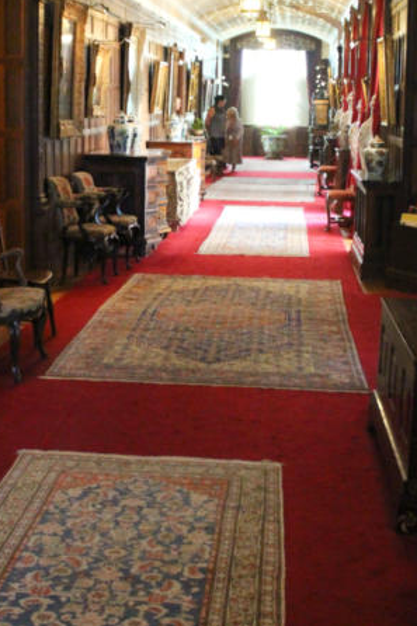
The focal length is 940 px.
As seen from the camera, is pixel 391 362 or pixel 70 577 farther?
pixel 391 362

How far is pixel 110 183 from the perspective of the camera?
36.4 feet

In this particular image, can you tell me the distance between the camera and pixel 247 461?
4925mm

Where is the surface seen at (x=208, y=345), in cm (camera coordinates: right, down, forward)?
(0, 25, 716)

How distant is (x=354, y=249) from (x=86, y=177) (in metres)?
3.27

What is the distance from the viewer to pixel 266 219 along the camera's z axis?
14.9 metres

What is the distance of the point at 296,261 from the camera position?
11.0m

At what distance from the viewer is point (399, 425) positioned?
14.7 ft

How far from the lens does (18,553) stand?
3.90 meters

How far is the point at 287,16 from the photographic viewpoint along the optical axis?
25726 mm

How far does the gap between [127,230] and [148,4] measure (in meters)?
6.59

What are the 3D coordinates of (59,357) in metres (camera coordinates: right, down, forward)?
(-1.08, 0.32, 6.79)

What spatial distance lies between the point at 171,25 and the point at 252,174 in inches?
259

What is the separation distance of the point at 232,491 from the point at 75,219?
5826mm

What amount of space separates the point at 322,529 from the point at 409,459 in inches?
19.2

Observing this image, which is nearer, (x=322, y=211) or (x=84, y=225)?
(x=84, y=225)

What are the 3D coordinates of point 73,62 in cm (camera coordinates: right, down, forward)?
(-146, -271, 996)

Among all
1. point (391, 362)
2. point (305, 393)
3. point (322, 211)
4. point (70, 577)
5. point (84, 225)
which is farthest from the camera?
point (322, 211)

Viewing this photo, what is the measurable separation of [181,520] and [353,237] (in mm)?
8299

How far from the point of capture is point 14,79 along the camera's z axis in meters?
8.77

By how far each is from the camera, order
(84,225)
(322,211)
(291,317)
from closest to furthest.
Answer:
(291,317), (84,225), (322,211)

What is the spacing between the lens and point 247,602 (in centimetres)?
353

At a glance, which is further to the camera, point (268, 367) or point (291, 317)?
point (291, 317)
